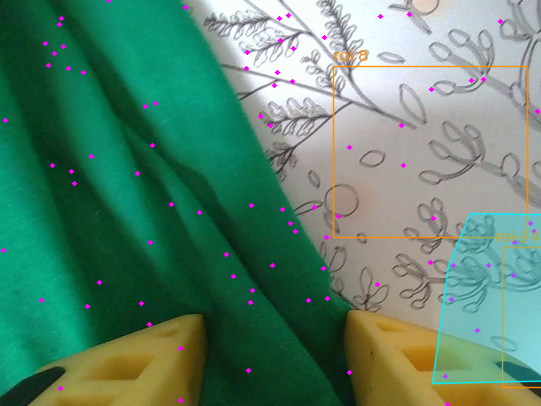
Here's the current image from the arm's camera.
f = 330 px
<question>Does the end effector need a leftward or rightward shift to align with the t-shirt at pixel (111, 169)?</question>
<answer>left</answer>
